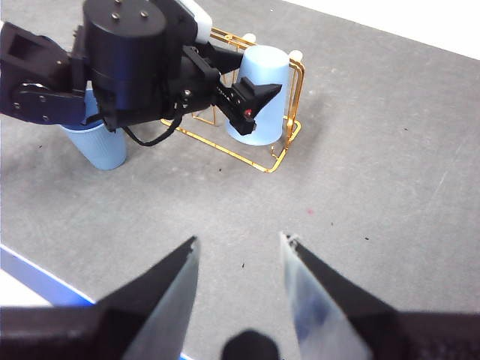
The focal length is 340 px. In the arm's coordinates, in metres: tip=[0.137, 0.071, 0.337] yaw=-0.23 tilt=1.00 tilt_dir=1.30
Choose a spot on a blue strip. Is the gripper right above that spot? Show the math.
Blue strip: pixel (37, 278)
Where the gripper would land: below the image
Error right in the image ≈ -0.251 m
Error up in the image ≈ 0.096 m
Image right, in the arm's axes = (cos(yaw), sin(yaw)) = (cos(-0.23), sin(-0.23)) = (0.974, -0.228)
Image up, in the arm's axes = (-sin(yaw), cos(yaw)) = (0.228, 0.974)
Move = error right × image right + error up × image up = -0.251 × (0.974, -0.228) + 0.096 × (0.228, 0.974) = (-0.223, 0.151) m
New position = tip + move = (0.137, 0.071) + (-0.223, 0.151) = (-0.086, 0.222) m
Length of the move = √((-0.223)² + 0.151²) = 0.269 m
Lined up (within 0.02 m)? 0.269 ≥ 0.02, so no
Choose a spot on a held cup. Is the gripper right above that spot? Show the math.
Held cup: pixel (265, 68)
Where the gripper would land: below the image
Error right in the image ≈ 0.026 m
Error up in the image ≈ 0.243 m
Image right, in the arm's axes = (cos(yaw), sin(yaw)) = (cos(-0.23), sin(-0.23)) = (0.974, -0.228)
Image up, in the arm's axes = (-sin(yaw), cos(yaw)) = (0.228, 0.974)
Move = error right × image right + error up × image up = 0.026 × (0.974, -0.228) + 0.243 × (0.228, 0.974) = (0.081, 0.231) m
New position = tip + move = (0.137, 0.071) + (0.081, 0.231) = (0.218, 0.302) m
Length of the move = √(0.081² + 0.231²) = 0.245 m
Lined up (within 0.02 m)? 0.245 ≥ 0.02, so no
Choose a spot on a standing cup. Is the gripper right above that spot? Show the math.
Standing cup: pixel (100, 147)
Where the gripper would land: below the image
Error right in the image ≈ -0.191 m
Error up in the image ≈ 0.262 m
Image right, in the arm's axes = (cos(yaw), sin(yaw)) = (cos(-0.23), sin(-0.23)) = (0.974, -0.228)
Image up, in the arm's axes = (-sin(yaw), cos(yaw)) = (0.228, 0.974)
Move = error right × image right + error up × image up = -0.191 × (0.974, -0.228) + 0.262 × (0.228, 0.974) = (-0.126, 0.299) m
New position = tip + move = (0.137, 0.071) + (-0.126, 0.299) = (0.011, 0.370) m
Length of the move = √((-0.126)² + 0.299²) = 0.324 m
Lined up (within 0.02 m)? 0.324 ≥ 0.02, so no
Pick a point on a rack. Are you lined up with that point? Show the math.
Rack: pixel (289, 131)
Where the gripper would land: below the image
Error right in the image ≈ 0.088 m
Error up in the image ≈ 0.325 m
Image right, in the arm's axes = (cos(yaw), sin(yaw)) = (cos(-0.23), sin(-0.23)) = (0.974, -0.228)
Image up, in the arm's axes = (-sin(yaw), cos(yaw)) = (0.228, 0.974)
Move = error right × image right + error up × image up = 0.088 × (0.974, -0.228) + 0.325 × (0.228, 0.974) = (0.160, 0.296) m
New position = tip + move = (0.137, 0.071) + (0.160, 0.296) = (0.297, 0.367) m
Length of the move = √(0.160² + 0.296²) = 0.336 m
Lined up (within 0.02 m)? 0.336 ≥ 0.02, so no
